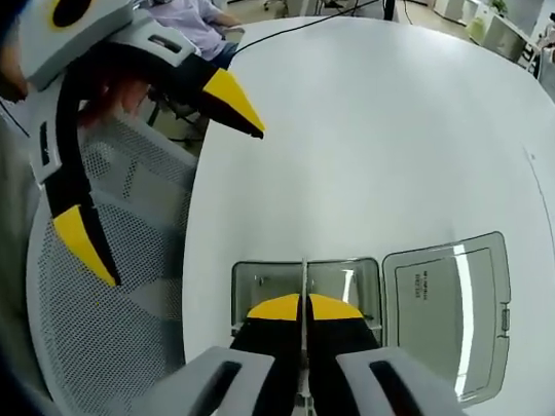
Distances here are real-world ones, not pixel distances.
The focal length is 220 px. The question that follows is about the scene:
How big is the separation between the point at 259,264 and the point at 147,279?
0.148 meters

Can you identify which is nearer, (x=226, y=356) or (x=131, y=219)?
(x=226, y=356)

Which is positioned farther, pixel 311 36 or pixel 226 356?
pixel 311 36

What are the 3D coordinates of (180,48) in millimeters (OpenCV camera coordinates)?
(-62, -95, 95)

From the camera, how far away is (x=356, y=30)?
37.0cm

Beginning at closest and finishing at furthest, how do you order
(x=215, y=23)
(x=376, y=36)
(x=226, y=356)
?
(x=226, y=356)
(x=376, y=36)
(x=215, y=23)

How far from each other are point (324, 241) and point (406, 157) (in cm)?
14.9

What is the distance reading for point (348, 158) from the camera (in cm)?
24.2

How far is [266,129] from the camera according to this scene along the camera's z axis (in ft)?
0.905

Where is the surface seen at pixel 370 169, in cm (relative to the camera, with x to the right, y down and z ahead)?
(10.7, -4.4, 23.1)

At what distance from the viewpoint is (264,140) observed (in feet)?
0.885

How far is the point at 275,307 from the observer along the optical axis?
0.300 ft

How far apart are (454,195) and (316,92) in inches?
9.65

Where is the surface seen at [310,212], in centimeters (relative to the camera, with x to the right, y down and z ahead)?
(3.5, 0.4, 22.5)

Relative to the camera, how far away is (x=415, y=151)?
231 mm

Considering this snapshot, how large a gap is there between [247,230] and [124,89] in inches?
7.04

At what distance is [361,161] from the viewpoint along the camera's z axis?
237mm

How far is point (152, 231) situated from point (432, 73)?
1.781 feet

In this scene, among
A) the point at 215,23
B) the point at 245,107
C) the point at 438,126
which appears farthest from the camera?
the point at 215,23

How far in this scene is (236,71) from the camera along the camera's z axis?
34.6cm

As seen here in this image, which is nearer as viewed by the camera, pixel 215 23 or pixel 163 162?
pixel 163 162

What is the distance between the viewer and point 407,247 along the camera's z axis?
19.3 cm

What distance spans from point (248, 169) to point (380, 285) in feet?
0.628
